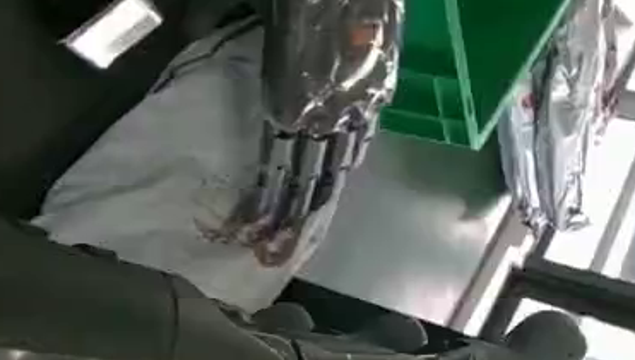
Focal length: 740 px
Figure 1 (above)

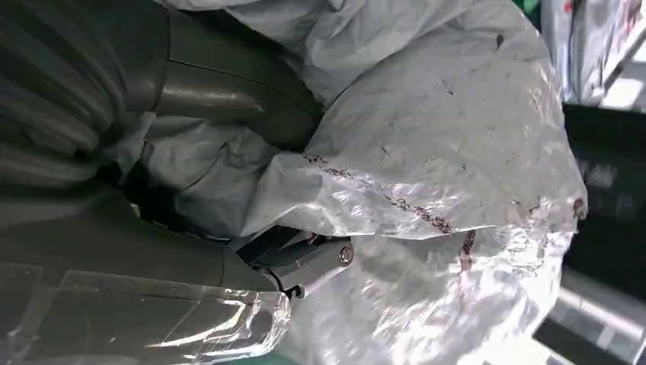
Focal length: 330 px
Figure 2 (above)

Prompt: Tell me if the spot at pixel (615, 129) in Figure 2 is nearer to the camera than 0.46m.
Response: yep

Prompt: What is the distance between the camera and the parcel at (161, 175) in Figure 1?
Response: Depth: 0.426m.

